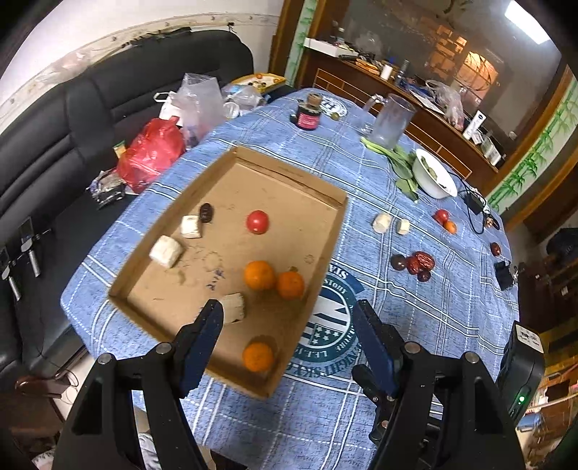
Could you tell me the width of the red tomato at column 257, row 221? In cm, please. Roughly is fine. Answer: I'd put it at 3 cm.
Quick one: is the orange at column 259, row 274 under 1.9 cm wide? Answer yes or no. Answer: no
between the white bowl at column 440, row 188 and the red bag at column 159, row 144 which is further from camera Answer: It's the red bag.
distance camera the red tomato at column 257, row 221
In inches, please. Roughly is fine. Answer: Somewhere near 11 in.
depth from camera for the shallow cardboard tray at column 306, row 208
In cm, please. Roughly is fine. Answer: Roughly 34 cm.
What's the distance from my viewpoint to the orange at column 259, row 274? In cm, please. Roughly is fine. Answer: Depth: 24 cm.
